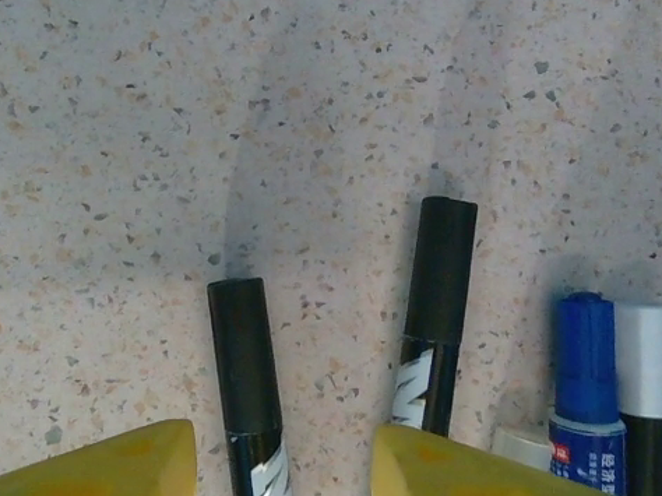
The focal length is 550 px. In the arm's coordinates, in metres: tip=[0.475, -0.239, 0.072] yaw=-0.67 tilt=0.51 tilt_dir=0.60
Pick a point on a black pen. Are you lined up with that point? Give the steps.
Black pen: pixel (247, 436)
Where the gripper would land: (255, 392)
Error right in the image ≈ -0.001 m
Error up in the image ≈ -0.011 m
Image right, in the arm's axes = (cos(yaw), sin(yaw)) = (cos(-0.67), sin(-0.67)) = (0.784, -0.621)
Image up, in the arm's axes = (-sin(yaw), cos(yaw)) = (0.621, 0.784)
Move = error right × image right + error up × image up = -0.001 × (0.784, -0.621) + (-0.011) × (0.621, 0.784) = (-0.008, -0.008) m
Target = tip + move = (0.475, -0.239) + (-0.008, -0.008) = (0.467, -0.247) m
Length of the move = √((-0.008)² + (-0.008)²) = 0.011 m
Lined up (within 0.02 m)? 0.011 < 0.02, so yes
